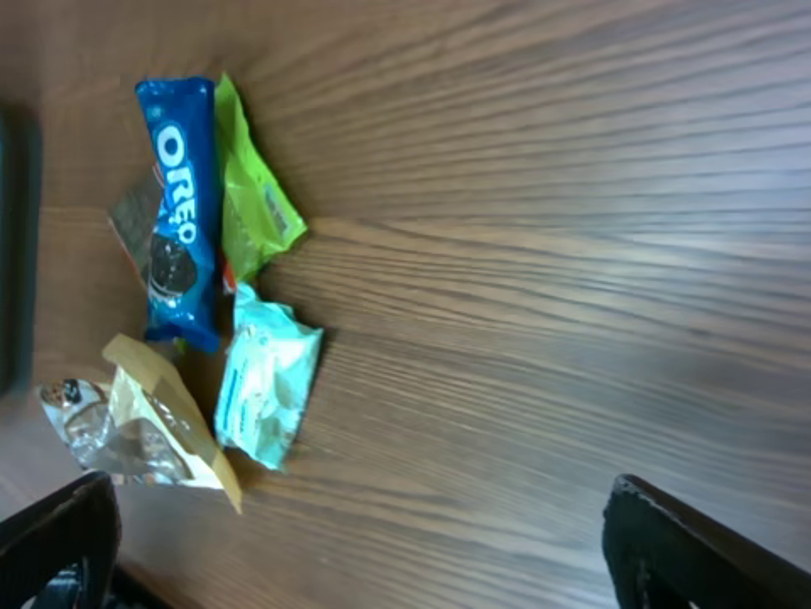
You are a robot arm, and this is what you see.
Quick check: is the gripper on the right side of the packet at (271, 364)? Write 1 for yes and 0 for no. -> 1
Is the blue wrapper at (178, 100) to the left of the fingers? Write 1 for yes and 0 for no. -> 1
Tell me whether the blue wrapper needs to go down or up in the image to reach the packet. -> down
